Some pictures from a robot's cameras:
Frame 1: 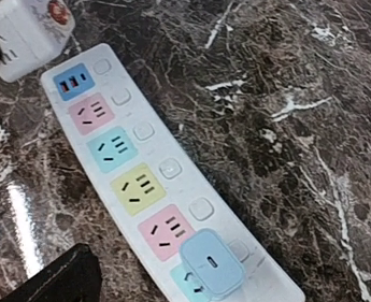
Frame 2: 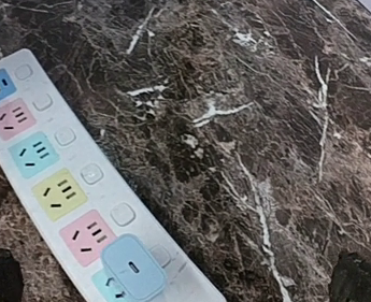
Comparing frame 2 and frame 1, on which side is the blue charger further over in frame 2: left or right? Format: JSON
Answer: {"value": "left"}
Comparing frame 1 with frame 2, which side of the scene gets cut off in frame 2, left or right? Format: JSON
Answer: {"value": "left"}
